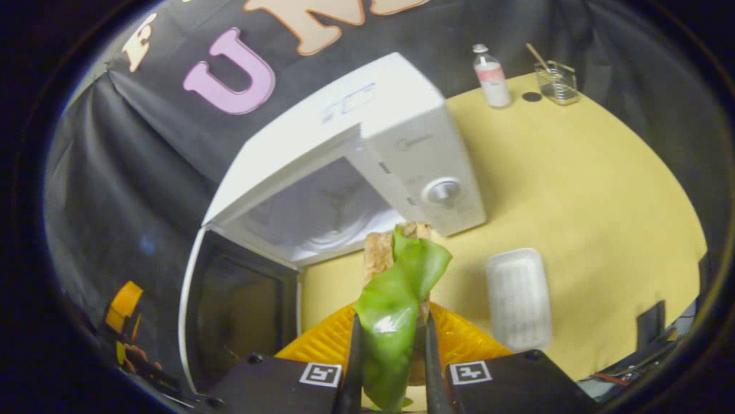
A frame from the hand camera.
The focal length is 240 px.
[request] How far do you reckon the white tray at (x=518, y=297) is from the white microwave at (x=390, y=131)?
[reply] approx. 10.7 in
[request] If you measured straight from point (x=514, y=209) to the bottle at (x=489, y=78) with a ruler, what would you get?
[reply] approx. 13.5 in
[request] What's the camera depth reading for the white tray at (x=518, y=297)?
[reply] approx. 8.9 in
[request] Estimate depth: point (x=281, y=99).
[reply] approx. 22.7 in
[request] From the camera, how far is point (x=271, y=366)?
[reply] approx. 2.3 in
